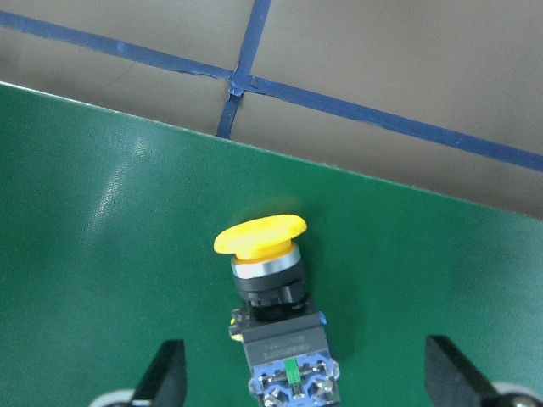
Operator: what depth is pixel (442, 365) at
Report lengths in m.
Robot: 0.130 metres
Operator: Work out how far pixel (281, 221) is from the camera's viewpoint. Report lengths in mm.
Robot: 169 millimetres
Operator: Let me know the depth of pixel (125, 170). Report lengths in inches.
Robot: 7.3 inches
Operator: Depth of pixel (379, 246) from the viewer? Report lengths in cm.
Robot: 18.5 centimetres
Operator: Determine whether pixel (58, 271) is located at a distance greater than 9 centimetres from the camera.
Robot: yes
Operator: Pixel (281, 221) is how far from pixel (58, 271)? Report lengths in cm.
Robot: 10.9 centimetres
